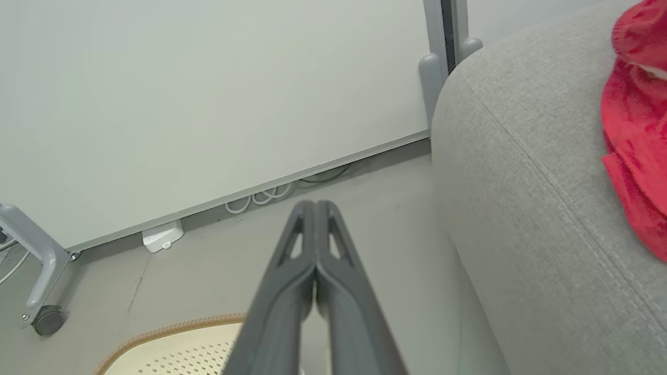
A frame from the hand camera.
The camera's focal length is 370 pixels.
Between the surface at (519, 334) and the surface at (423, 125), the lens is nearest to the surface at (519, 334).
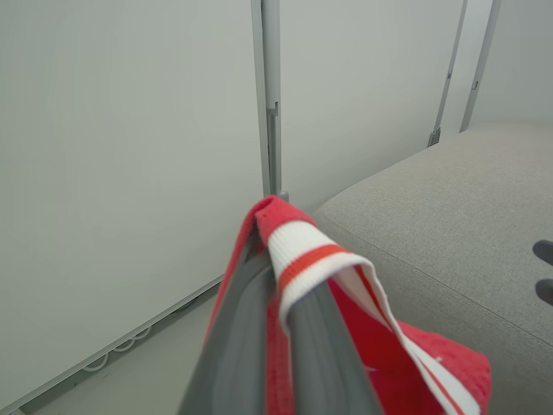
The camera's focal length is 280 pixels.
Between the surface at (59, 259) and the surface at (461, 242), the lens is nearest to the surface at (461, 242).
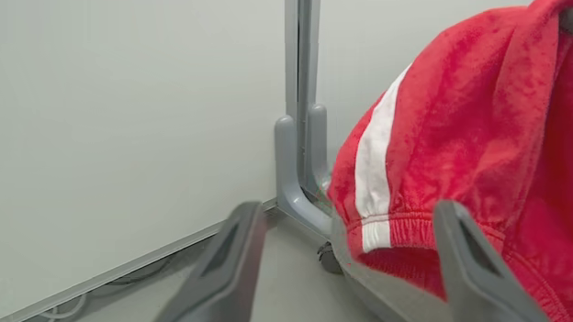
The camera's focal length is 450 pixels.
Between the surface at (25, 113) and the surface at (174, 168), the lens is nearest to the surface at (25, 113).
